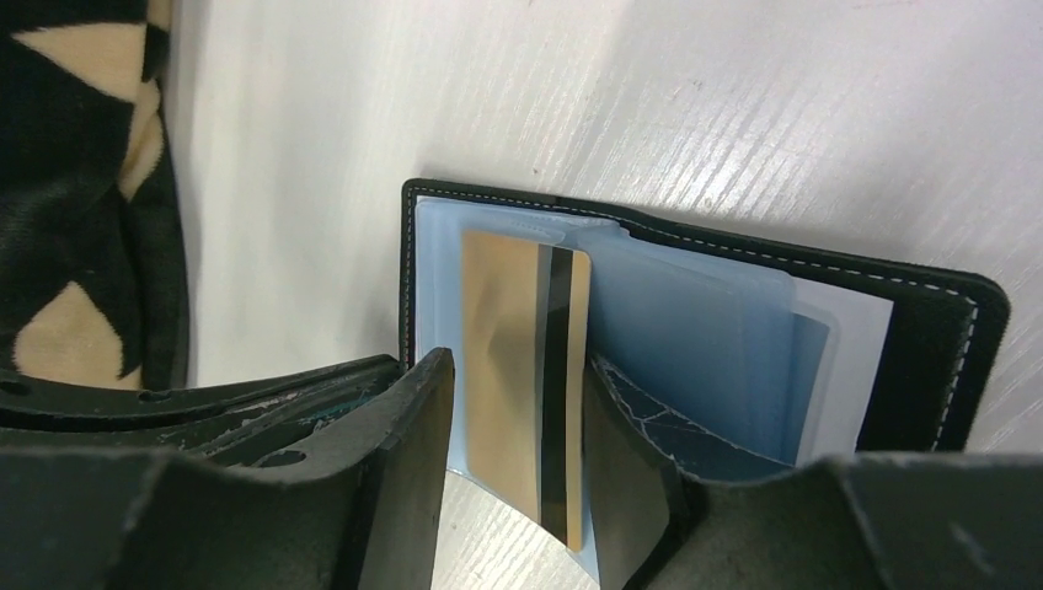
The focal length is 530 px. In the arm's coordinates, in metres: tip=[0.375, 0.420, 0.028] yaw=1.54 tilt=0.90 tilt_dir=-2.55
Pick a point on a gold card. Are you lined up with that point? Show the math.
Gold card: pixel (527, 277)
Going straight down, the gripper lands at: (513, 356)
Offset right in the picture ≈ 0.005 m
Offset up in the picture ≈ 0.023 m
Picture right, in the arm's axes = (cos(yaw), sin(yaw)) = (cos(1.54), sin(1.54)) = (0.031, 1.000)
Picture up, in the arm's axes = (-sin(yaw), cos(yaw)) = (-1.000, 0.031)
Move = offset right × picture right + offset up × picture up = 0.005 × (0.031, 1.000) + 0.023 × (-1.000, 0.031) = (-0.023, 0.006) m
Goal = tip + move = (0.375, 0.420) + (-0.023, 0.006) = (0.352, 0.426) m
Distance to move = √((-0.023)² + 0.006²) = 0.024 m
Lined up (within 0.02 m)? 0.024 ≥ 0.02, so no
